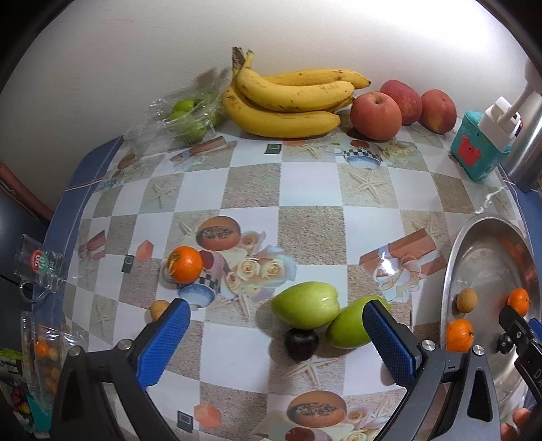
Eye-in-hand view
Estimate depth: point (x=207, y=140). The camera sees point (x=207, y=140) at a depth of 29.3 cm.
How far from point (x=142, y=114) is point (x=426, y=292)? The real-world distance between point (x=426, y=292) and point (x=142, y=114) is approximately 53.8 cm.
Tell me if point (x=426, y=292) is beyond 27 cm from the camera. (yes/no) No.
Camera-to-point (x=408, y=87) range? Point (x=408, y=87) has a depth from the camera of 21.5 cm.
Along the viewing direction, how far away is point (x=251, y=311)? The depth at point (x=251, y=311) is 18.3 cm.
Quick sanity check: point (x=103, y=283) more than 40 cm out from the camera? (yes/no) No.
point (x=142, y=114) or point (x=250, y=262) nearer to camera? Between point (x=142, y=114) and point (x=250, y=262), the lens is nearest to point (x=250, y=262).
